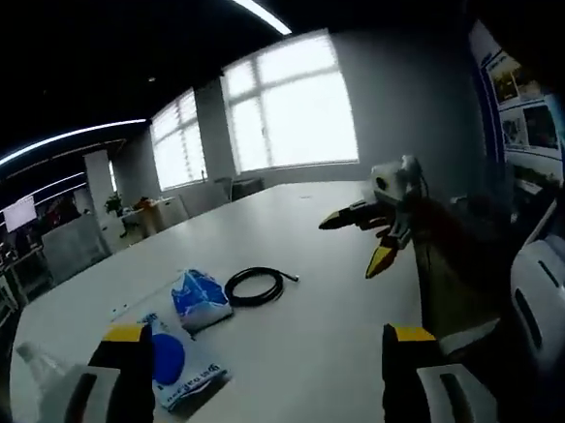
- How much distance separates the camera from pixel (219, 369), in inches? Roughly is fine. Format: JSON
- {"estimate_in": 8}
- Find the depth of pixel (332, 203). Measure in inches. Roughly is fine. Format: JSON
- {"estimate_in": 41}
- Is it the case that pixel (290, 292) lies farther from the camera than pixel (130, 256)? Format: JSON
- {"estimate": false}
- Camera distance of pixel (154, 228), in inches? Roughly is fine. Format: JSON
- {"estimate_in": 123}
- Pixel (154, 303) — depth, in inches? Roughly is fine. Format: JSON
- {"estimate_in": 15}
- how far away is pixel (332, 203) from pixel (318, 244)
Measure in inches. Roughly is fine. Format: JSON
- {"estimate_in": 19}
- Next, the distance between pixel (219, 369) and pixel (290, 292). Measure in inches. Roughly is fine. Format: JSON
- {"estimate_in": 8}
- Kindly provide the distance between pixel (130, 256) and pixel (154, 303). Measure in inches. Roughly is fine. Format: JSON
- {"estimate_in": 19}
